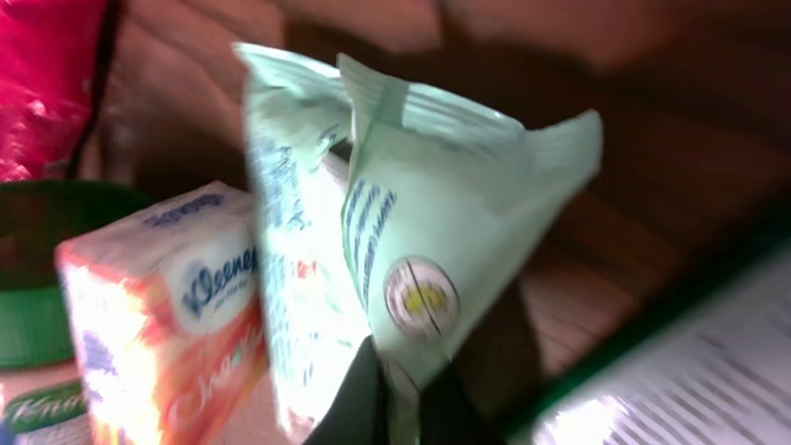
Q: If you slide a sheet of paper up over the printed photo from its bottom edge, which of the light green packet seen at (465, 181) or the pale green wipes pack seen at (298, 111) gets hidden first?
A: the light green packet
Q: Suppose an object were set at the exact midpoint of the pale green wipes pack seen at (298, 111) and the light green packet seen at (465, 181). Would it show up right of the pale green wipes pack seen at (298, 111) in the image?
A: yes
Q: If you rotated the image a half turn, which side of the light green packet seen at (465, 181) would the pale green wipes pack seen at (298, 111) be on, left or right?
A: right
